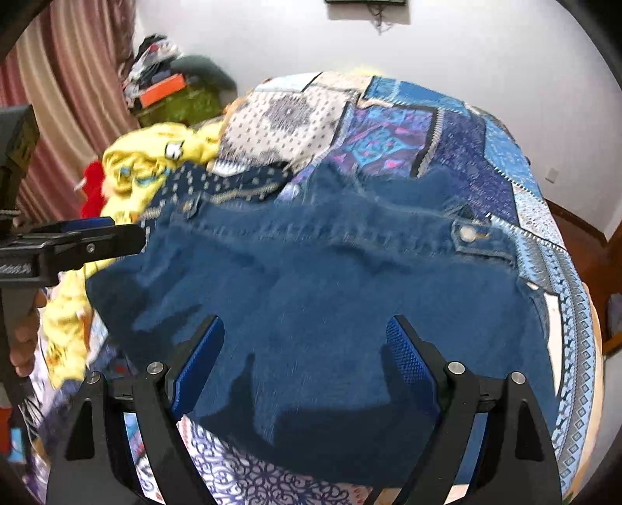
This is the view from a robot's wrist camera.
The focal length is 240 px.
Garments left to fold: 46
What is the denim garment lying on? The denim garment is lying on a patchwork-patterned cover.
depth of the plain white wall located at 447,78
In centimetres, please. Number only. 78
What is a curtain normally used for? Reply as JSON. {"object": "curtain", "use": "covering a window to block light and give privacy"}
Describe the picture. A gripper with blue-padded jaws is held over a blue denim garment on a patchwork-covered bed, with yellow clothing, a striped curtain and a white wall behind.
Is the distance from the camera to the point at 219,178 smaller than the distance from the camera to the point at 317,246? no
Quick one: depth of the patchwork-covered bed located at 389,128, in centimetres? Number only. 37
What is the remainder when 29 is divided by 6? The remainder is 5.
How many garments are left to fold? 46 garments
